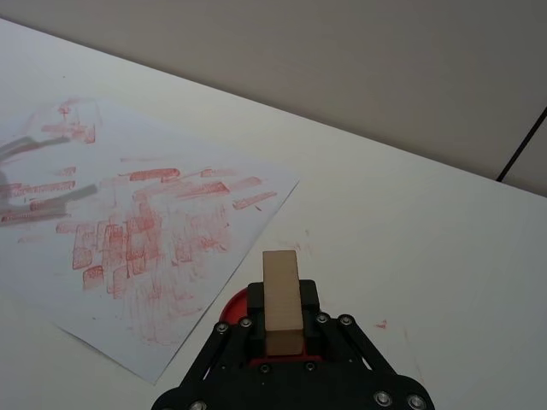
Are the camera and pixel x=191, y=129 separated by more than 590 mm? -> No.
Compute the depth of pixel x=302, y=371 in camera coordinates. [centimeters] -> About 11 cm.
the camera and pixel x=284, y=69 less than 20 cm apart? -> No.
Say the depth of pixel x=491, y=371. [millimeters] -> About 199 mm.
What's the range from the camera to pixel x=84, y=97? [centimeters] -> About 38 cm.
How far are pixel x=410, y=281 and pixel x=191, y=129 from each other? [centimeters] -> About 26 cm.
